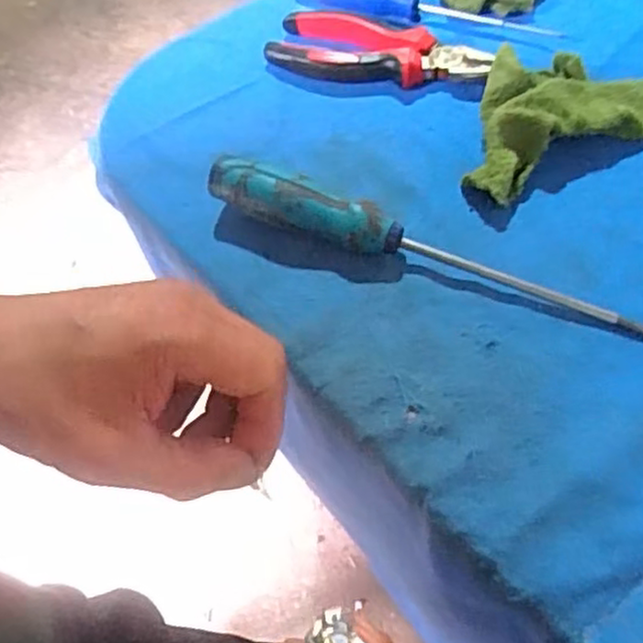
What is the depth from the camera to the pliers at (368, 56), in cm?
46.5
